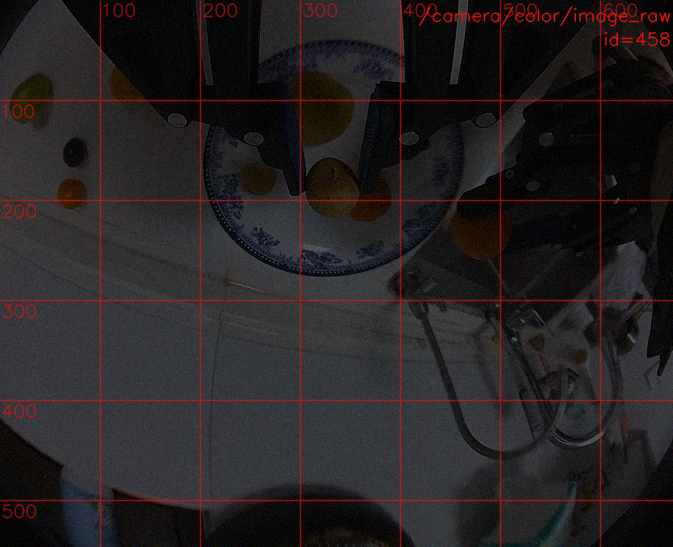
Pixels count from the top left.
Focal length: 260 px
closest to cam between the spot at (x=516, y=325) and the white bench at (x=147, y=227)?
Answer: the white bench at (x=147, y=227)
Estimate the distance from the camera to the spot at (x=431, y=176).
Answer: 21.1 cm
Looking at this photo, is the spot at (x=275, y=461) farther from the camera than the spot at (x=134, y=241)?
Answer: no
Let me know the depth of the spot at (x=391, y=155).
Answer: 8.8 cm
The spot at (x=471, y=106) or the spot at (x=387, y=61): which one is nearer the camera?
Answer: the spot at (x=471, y=106)
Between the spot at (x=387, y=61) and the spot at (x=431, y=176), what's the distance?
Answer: 10.9 cm
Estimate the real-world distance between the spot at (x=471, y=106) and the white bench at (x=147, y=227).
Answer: 28.0 cm
